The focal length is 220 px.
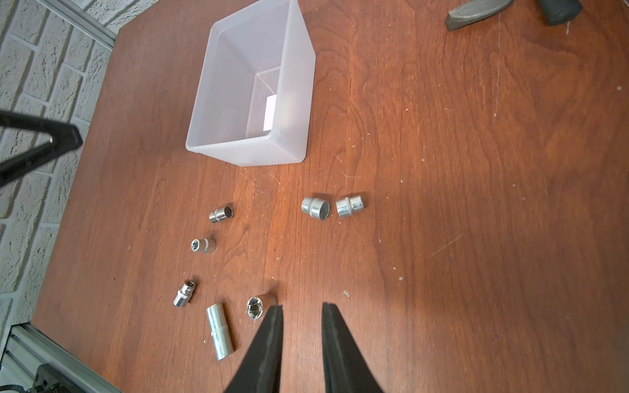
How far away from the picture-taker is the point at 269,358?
0.214ft

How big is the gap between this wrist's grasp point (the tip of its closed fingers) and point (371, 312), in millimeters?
108

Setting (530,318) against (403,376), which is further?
(403,376)

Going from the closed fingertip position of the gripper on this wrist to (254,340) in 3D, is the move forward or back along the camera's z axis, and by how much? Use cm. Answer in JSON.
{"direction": "back", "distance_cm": 2.2}

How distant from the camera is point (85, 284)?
0.400 meters

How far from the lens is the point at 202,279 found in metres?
0.271

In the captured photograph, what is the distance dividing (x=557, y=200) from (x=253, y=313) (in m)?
0.244

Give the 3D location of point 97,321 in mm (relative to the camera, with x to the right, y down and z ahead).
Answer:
(-333, 194, 355)

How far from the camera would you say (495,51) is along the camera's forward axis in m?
0.181

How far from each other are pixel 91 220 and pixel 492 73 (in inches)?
26.15

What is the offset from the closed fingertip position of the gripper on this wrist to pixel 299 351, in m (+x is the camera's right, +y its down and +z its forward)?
(-0.005, 0.081, 0.101)

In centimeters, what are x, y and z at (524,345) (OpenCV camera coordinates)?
(13.9, 8.9, 13.9)

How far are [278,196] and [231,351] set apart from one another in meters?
0.153

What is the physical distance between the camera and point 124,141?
467 millimetres

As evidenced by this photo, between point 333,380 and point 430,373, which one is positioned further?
point 430,373

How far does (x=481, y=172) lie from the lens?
167 millimetres

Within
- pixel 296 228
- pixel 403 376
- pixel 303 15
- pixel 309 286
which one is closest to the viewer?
pixel 403 376

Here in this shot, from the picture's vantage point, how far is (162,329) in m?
0.284

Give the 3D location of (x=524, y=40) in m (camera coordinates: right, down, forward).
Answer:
(0.174, -0.112, 0.173)

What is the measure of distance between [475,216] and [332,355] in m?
0.154

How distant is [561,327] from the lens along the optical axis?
5.26 inches

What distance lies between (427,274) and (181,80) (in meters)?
0.480

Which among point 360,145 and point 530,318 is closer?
point 530,318

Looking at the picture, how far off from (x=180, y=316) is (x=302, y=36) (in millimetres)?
335

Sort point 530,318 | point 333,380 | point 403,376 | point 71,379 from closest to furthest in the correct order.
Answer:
point 333,380, point 530,318, point 403,376, point 71,379

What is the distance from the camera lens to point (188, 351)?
0.256 metres

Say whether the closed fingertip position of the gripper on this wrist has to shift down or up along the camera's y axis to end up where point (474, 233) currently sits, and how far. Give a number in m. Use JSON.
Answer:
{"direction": "up", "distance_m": 0.023}
